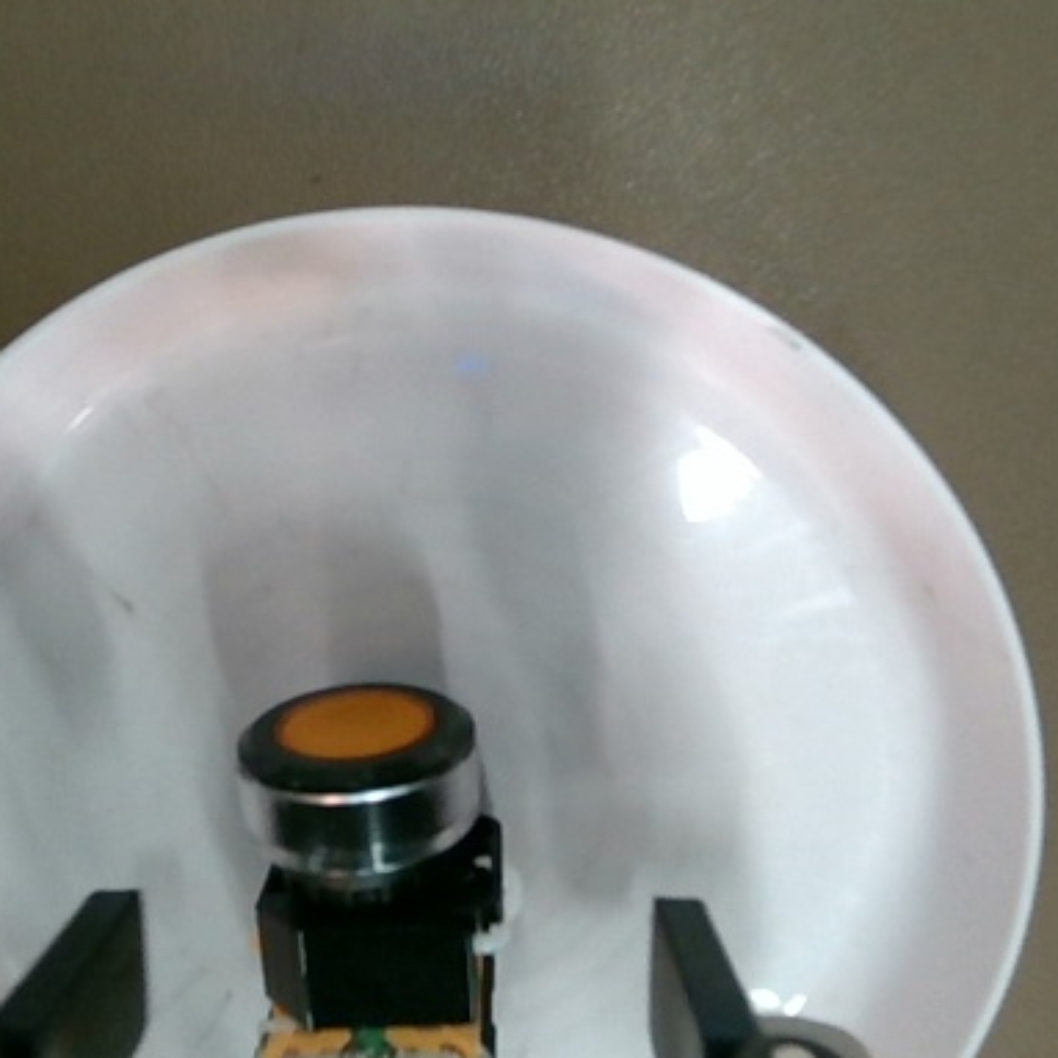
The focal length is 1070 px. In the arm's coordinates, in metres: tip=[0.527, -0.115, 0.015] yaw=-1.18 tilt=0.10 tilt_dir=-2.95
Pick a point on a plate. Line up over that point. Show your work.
Plate: at (802, 575)
Going straight down, the gripper lands at: (405, 940)
Error right in the image ≈ 0.061 m
Error up in the image ≈ 0.055 m
Image right, in the arm's axes = (cos(yaw), sin(yaw)) = (cos(-1.18), sin(-1.18)) = (0.381, -0.925)
Image up, in the arm's axes = (-sin(yaw), cos(yaw)) = (0.925, 0.381)
Move = error right × image right + error up × image up = 0.061 × (0.381, -0.925) + 0.055 × (0.925, 0.381) = (0.074, -0.035) m
Goal = tip + move = (0.527, -0.115) + (0.074, -0.035) = (0.601, -0.150) m
Length of the move = √(0.074² + (-0.035)²) = 0.082 m
Lined up before the move (within 0.02 m)? 0.082 ≥ 0.02, so no
